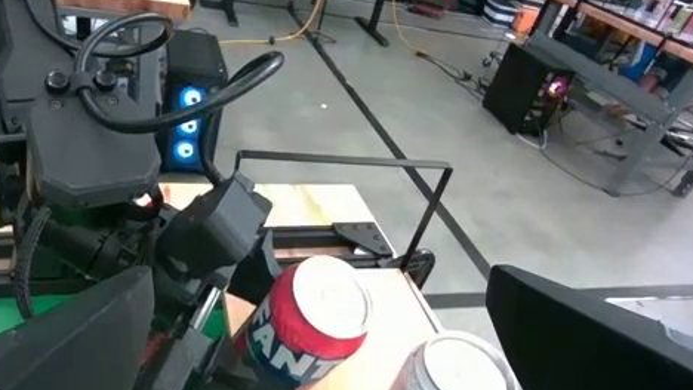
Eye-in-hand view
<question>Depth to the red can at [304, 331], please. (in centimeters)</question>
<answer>About 27.1 centimeters from the camera.</answer>
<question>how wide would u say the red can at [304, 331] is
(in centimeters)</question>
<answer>Probably around 5.9 centimeters.</answer>
